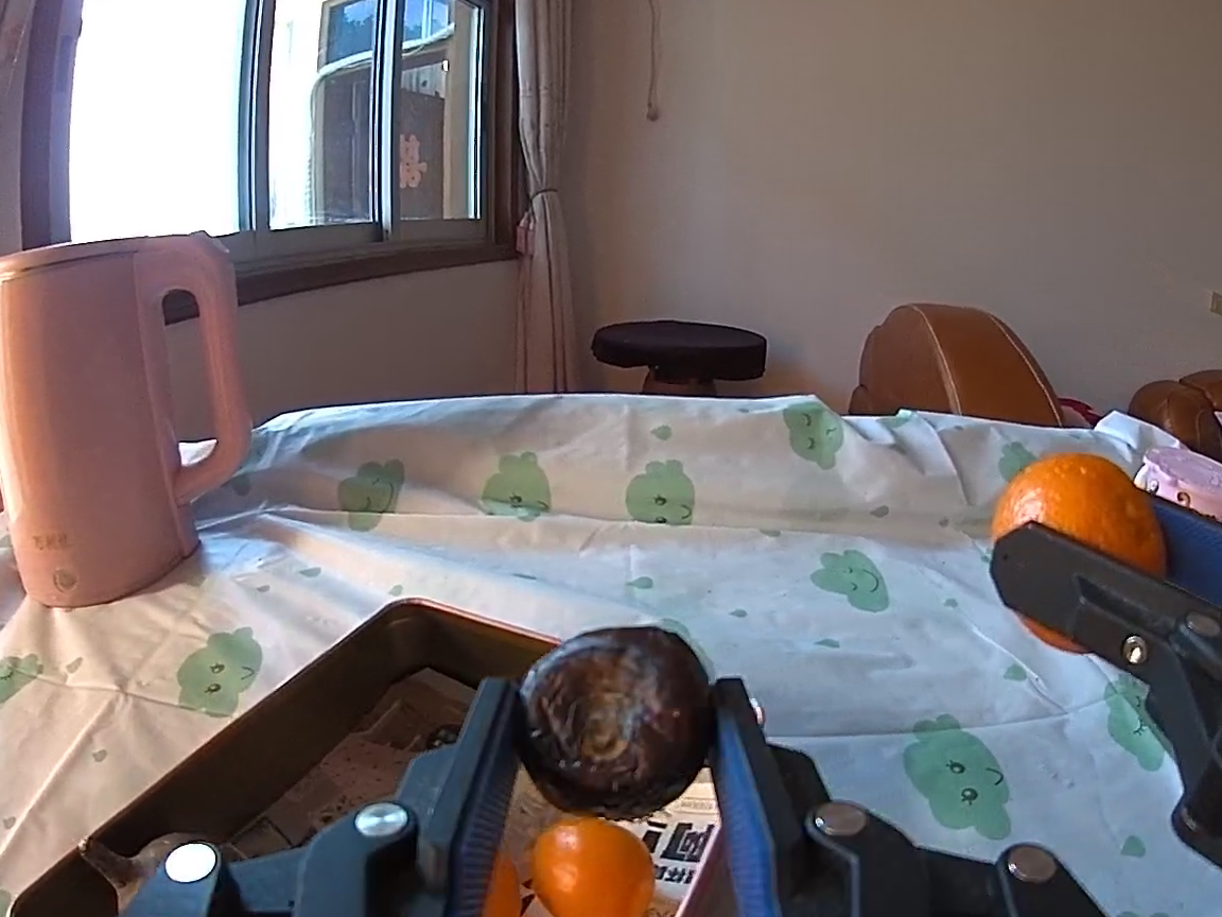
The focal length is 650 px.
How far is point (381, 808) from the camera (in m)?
0.079
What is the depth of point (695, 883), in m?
0.135
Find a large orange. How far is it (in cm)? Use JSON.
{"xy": [591, 872], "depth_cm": 15.9}
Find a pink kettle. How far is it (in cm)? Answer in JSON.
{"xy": [97, 484], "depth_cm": 29.2}
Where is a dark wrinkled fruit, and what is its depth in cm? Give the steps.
Pixel: (615, 705)
Edge pixels: (527, 723), (712, 723)
Span in the image = 712 - 527 = 185 px
Actual span ≈ 3.2 cm
Depth = focal length × actual span / span in the image = 650 × 3.2 / 185 = 11.2 cm
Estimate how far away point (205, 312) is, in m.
0.313
